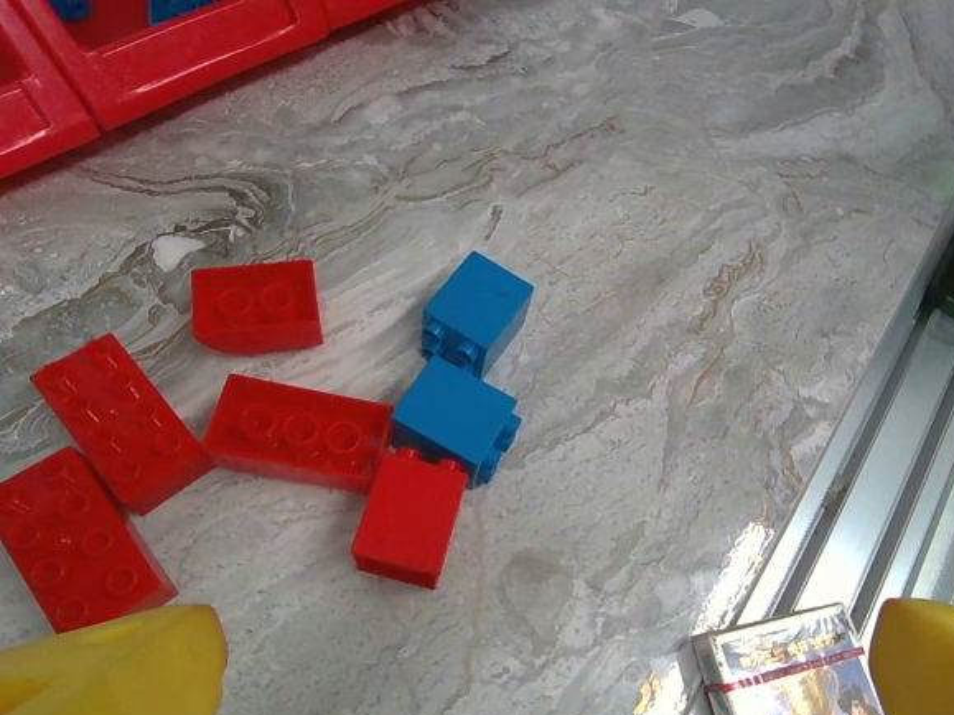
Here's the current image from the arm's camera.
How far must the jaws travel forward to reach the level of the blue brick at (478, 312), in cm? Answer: 18.7 centimetres
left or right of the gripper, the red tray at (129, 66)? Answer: Left
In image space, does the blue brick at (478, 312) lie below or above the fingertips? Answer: Above
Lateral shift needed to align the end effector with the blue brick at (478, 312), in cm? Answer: Left 2.7 centimetres
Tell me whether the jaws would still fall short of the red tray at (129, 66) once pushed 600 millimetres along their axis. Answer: No
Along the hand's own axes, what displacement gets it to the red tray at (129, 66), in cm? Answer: Left 18.1 centimetres, up 8.1 centimetres, forward 24.3 centimetres
